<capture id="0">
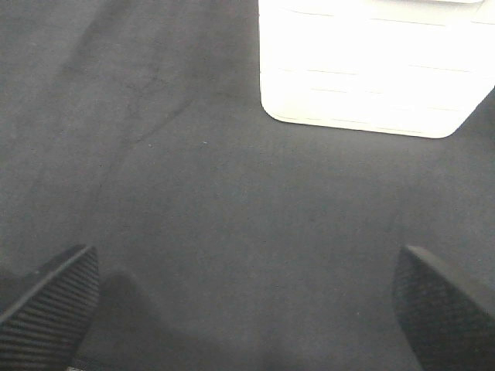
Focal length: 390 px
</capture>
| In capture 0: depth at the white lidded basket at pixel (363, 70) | 342 mm |
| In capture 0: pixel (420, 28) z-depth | 298 mm |
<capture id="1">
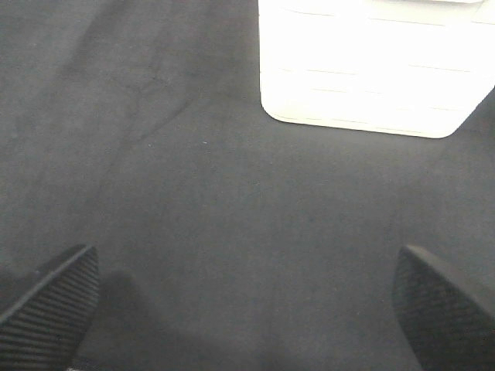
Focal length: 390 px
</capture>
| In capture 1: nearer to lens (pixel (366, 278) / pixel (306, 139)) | pixel (366, 278) |
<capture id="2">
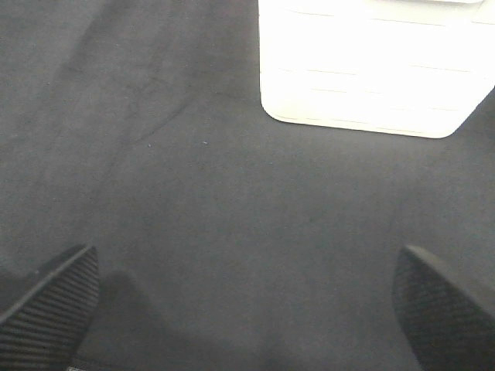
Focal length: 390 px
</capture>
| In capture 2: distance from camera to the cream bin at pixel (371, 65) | 336 mm |
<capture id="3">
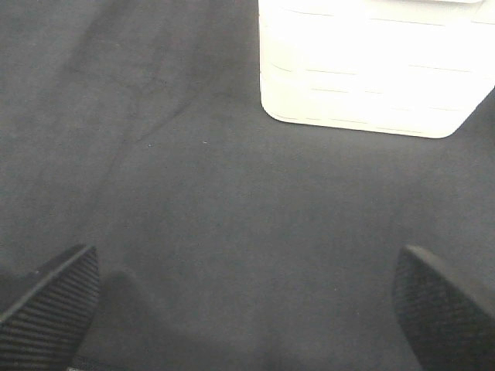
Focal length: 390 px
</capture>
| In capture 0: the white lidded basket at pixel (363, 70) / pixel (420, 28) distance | 57 mm |
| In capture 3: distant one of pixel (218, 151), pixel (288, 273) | pixel (218, 151) |
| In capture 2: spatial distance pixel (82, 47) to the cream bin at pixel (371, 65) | 324 mm |
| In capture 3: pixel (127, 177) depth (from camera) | 367 mm |
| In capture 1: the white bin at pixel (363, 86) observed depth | 358 mm |
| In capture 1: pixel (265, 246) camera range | 339 mm |
